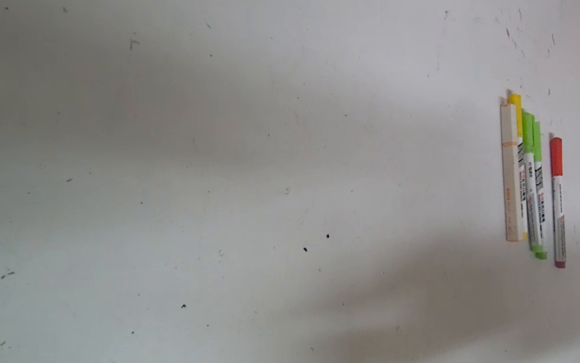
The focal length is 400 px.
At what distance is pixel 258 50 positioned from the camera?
0.879 ft

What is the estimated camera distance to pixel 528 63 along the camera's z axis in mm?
401

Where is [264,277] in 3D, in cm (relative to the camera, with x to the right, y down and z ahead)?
(-1.3, 5.5, 25.0)

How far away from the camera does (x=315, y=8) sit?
0.950 ft

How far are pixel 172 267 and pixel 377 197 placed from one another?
14.4cm

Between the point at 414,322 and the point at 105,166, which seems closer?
the point at 105,166

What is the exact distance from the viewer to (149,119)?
0.24m

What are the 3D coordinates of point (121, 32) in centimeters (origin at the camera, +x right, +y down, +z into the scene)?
(-8.2, -7.1, 23.8)

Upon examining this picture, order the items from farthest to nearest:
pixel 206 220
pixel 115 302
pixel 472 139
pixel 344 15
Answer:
pixel 472 139
pixel 344 15
pixel 206 220
pixel 115 302

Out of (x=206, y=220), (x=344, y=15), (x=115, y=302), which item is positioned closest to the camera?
(x=115, y=302)

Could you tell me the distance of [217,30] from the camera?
0.26 m

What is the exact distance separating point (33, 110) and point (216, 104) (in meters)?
0.08

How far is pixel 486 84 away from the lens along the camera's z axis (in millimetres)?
365

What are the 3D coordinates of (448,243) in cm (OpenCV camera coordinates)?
(13.8, 5.0, 32.0)

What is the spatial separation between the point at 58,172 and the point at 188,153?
0.06m

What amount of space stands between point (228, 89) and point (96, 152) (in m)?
0.07

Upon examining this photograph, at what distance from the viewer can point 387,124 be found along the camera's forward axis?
30.5cm

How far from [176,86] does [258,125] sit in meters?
0.05

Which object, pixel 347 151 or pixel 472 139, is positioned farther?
pixel 472 139

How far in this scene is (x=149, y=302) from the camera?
22.6 centimetres

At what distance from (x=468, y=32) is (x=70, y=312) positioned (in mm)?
363

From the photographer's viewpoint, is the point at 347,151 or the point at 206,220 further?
the point at 347,151

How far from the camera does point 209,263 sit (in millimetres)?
240
